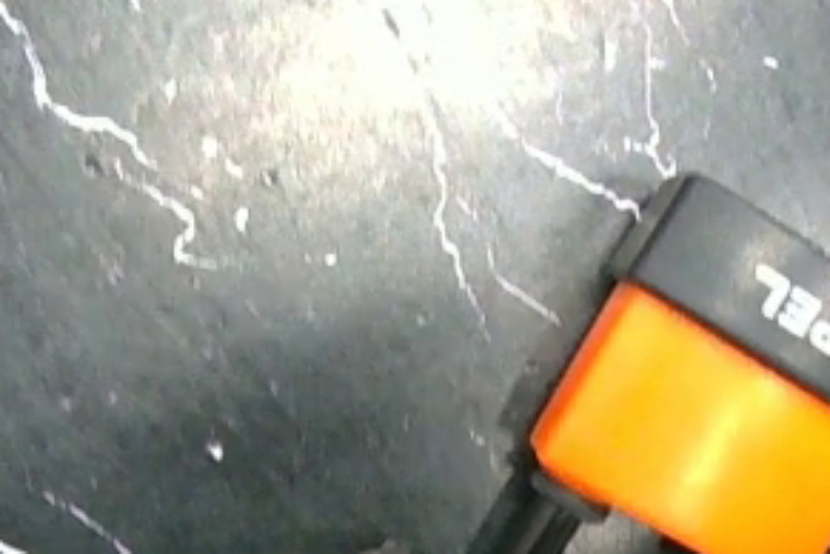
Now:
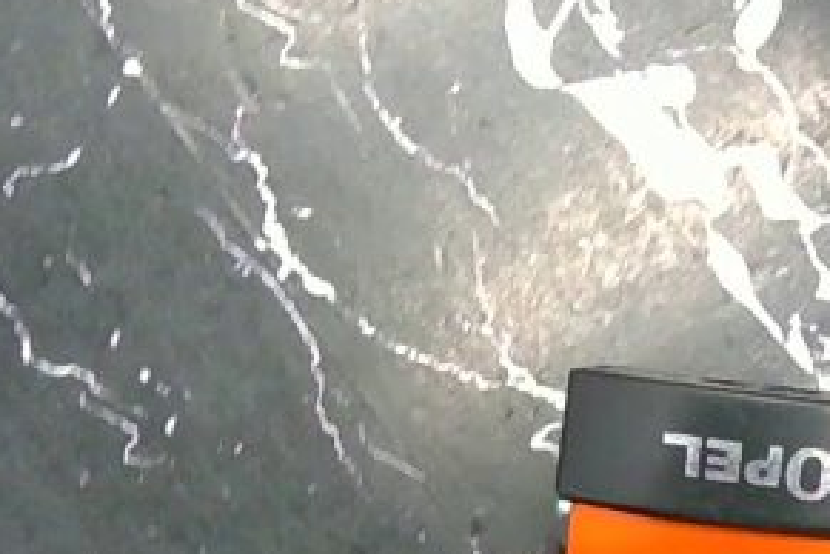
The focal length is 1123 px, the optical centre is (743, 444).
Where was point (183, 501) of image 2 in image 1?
[253, 319]
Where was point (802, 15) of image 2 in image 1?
out of view
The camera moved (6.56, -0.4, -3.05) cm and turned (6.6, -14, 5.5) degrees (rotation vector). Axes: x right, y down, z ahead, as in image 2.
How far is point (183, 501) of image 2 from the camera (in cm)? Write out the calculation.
Match in image 1: (253, 319)
Lens distortion: small
Without the rotation = (253, 319) rotated by (-6.6, 14, -5.5) degrees = (552, 485)
Disparity in x = 552 - 183 = 369 px
Pixels from centre = 552 - 743 = -191 px
Depth = (focal length × move right - pixels from centre × move ahead) / disparity = (1123 × 6.56 - (-191) × (-3.05)) / 369 = (7366.88 - 582.55) / 369 = 6784.33 / 369 = 18.4 cm
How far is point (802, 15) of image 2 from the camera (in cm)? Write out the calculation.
Match in image 1: out of view, so can't triangulate
Depth by eye ≈ 19.4 cm
